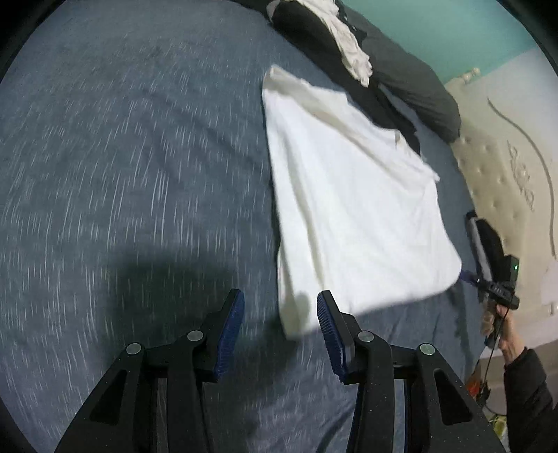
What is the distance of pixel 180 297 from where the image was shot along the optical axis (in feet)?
0.37

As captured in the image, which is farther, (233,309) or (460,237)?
(460,237)

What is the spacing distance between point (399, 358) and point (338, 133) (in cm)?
26.0

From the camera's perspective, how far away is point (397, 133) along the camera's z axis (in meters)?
0.37

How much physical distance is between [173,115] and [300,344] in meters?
0.21

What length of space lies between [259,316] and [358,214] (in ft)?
0.48

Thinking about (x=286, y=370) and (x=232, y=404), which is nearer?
(x=232, y=404)

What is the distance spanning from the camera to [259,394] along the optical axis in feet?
0.38

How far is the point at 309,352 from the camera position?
0.479 ft

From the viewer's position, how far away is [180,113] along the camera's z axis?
14.5cm

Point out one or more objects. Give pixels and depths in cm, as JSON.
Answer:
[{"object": "dark grey duvet", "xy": [419, 91], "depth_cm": 59.0}, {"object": "blue-grey bedspread", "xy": [122, 174], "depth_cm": 10.9}, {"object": "white T-shirt", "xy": [349, 195], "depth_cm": 21.5}]

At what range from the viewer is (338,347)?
72 millimetres

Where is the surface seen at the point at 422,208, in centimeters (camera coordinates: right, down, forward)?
(26.1, -5.3, 33.0)

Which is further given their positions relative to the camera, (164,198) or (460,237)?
(460,237)

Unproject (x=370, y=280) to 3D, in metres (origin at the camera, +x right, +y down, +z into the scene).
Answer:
(0.089, 0.043, 0.196)

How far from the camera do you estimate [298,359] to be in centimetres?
13.9

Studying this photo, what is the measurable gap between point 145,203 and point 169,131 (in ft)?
0.21

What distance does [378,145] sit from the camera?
0.30 m
